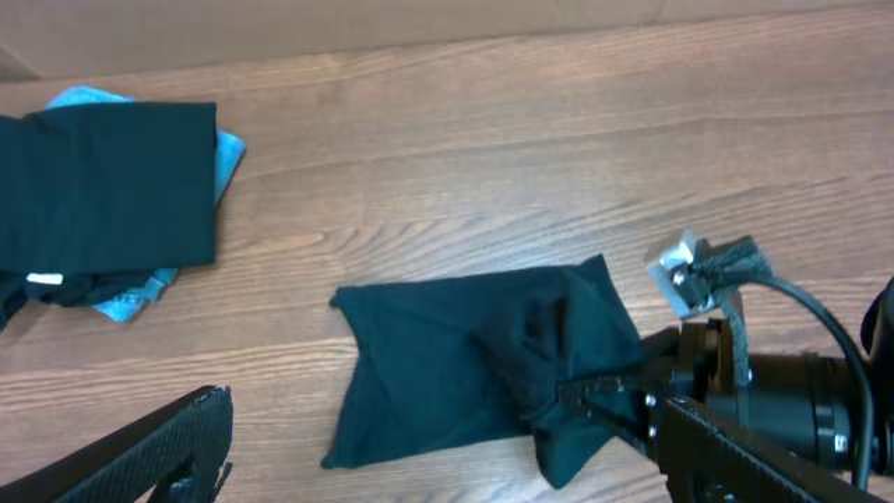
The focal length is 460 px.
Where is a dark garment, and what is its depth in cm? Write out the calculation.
Pixel: (106, 173)
Endpoints: (108, 104), (108, 298)
Size in pixels = 298 − 104 = 194 px
Actual size ≈ 20.1 cm
Depth = focal length × actual size / size in pixels = 460 × 20.1 / 194 = 47.7 cm
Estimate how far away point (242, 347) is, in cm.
48.1
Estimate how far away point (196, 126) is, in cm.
47.6
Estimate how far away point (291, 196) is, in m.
0.534
